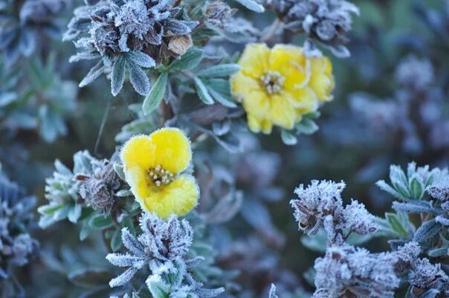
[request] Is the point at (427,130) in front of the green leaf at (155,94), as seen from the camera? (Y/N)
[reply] N
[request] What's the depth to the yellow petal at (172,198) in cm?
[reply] 31.2 centimeters
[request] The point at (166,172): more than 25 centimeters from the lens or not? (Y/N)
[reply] Y
